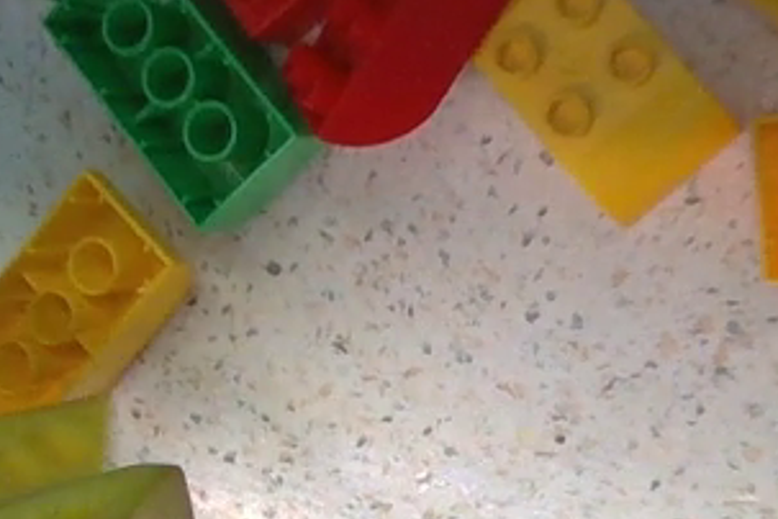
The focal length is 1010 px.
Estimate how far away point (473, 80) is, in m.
0.226
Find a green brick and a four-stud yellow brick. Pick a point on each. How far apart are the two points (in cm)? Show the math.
Green brick: pixel (196, 93), depth ≈ 22.2 cm
Four-stud yellow brick: pixel (93, 286), depth ≈ 22.6 cm
Gap across the image ≈ 5.0 cm
Depth gap = 22.6 - 22.2 = 0.4 cm
Straight-line distance = √(gap across the image² + depth gap²) = √(5.0² + 0.4²) = 5.0 cm
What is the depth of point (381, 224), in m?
0.230
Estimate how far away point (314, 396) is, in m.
0.233
